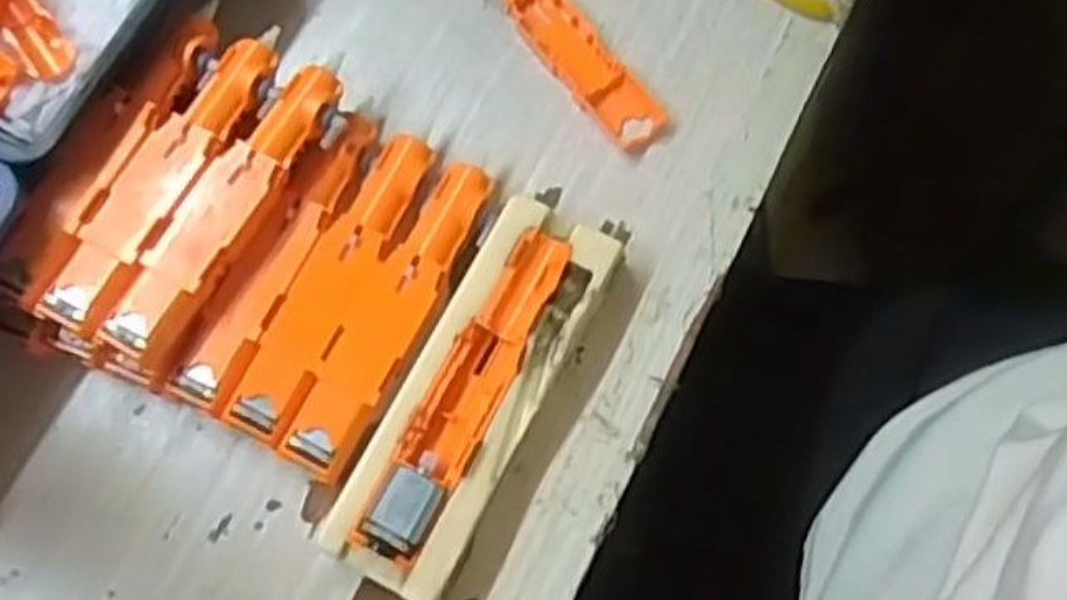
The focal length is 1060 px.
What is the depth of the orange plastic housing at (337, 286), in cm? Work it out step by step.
Edge pixels: (421, 138), (238, 424)
True size ~ 12.5 cm
Size in the image = sqrt((421 - 238)**2 + (424 - 138)**2) = 340 px
Distance from the camera = focal length * true size / size in the image = 1060 * 12.5 / 340 = 39.0 cm
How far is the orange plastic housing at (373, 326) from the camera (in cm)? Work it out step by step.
Edge pixels: (480, 169), (306, 468)
True size ~ 12.6 cm
Size in the image = sqrt((480 - 306)**2 + (468 - 169)**2) = 346 px
Distance from the camera = focal length * true size / size in the image = 1060 * 12.6 / 346 = 38.6 cm
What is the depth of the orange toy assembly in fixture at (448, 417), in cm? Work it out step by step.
Edge pixels: (557, 234), (376, 557)
True size ~ 12.6 cm
Size in the image = sqrt((557 - 376)**2 + (557 - 234)**2) = 370 px
Distance from the camera = focal length * true size / size in the image = 1060 * 12.6 / 370 = 36.1 cm
